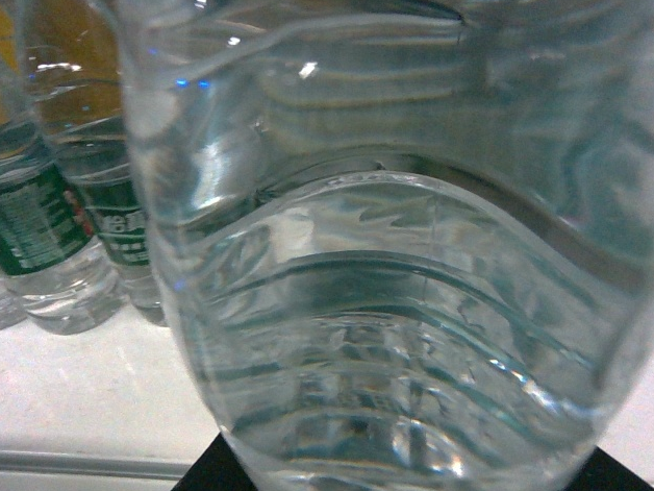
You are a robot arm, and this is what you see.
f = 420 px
At what distance from the camera does the spot at pixel (36, 277) appear (cm)? Roughly is fine. Just the number.
=> 25
Tell me how much more distant the spot at pixel (24, 345) is than the spot at pixel (2, 226). Use cm. Roughly is fine. Just the number.
=> 5
In three-dimensional space, how far apart are the spot at pixel (162, 424) and the spot at pixel (24, 345) (cm)? Roughly is fine. Just the number.
=> 13
What's the camera depth reading for the spot at pixel (136, 412) (cm)? Roughly is fine. Just the number.
=> 24
Let me know how far beyond the spot at pixel (107, 172) the spot at pixel (162, 424) sits along the viewing direction. Use cm. Roughly is fine. Just the number.
=> 4
I want to know how far the spot at pixel (107, 409) is from the camera. Use cm. Roughly is fine. Just the number.
=> 24
